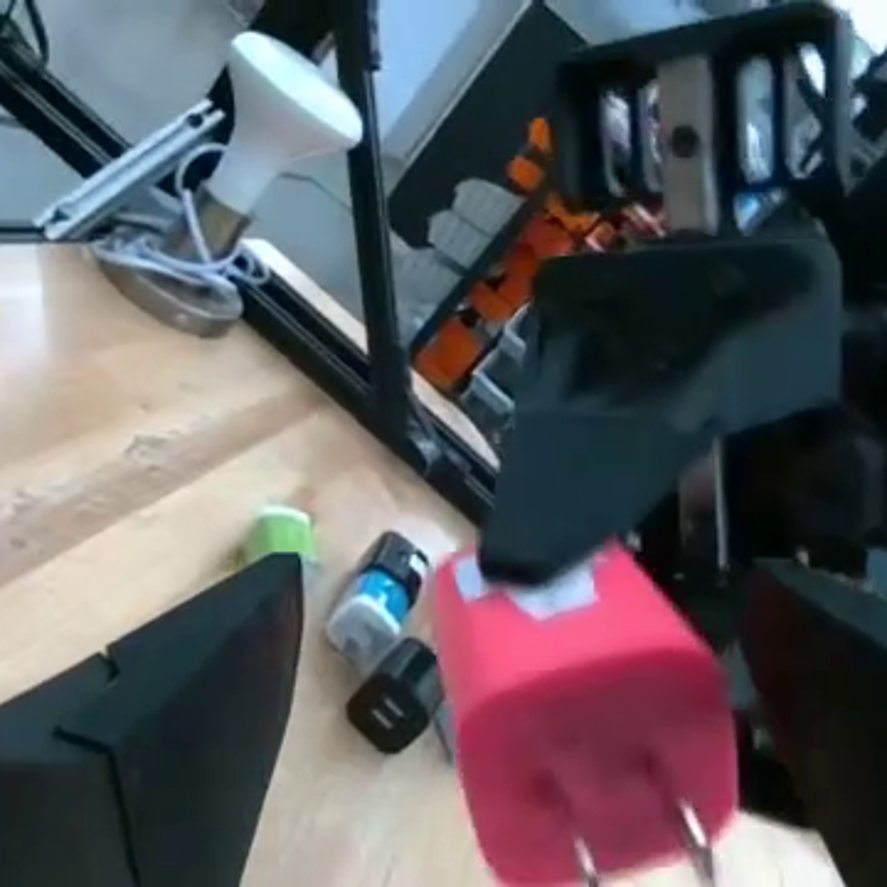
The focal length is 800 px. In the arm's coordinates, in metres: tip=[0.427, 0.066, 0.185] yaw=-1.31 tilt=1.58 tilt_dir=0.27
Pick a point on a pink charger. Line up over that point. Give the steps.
Pink charger: at (580, 673)
Spot straight below the gripper: (496, 605)
Gap right in the picture: about 0.007 m
Gap up in the picture: about -0.016 m
Picture right, in the arm's axes = (cos(yaw), sin(yaw)) = (cos(-1.31), sin(-1.31)) = (0.258, -0.966)
Picture up, in the arm's axes = (-sin(yaw), cos(yaw)) = (0.966, 0.258)
Move = gap right * picture right + gap up * picture up = 0.007 * (0.258, -0.966) + (-0.016) * (0.966, 0.258) = (-0.014, -0.011) m
Target = tip + move = (0.427, 0.066) + (-0.014, -0.011) = (0.413, 0.055) m
Length of the move = sqrt((-0.014)^2 + (-0.011)^2) = 0.018 m
Lined up before moving (within 0.02 m)? 0.018 < 0.02, so yes
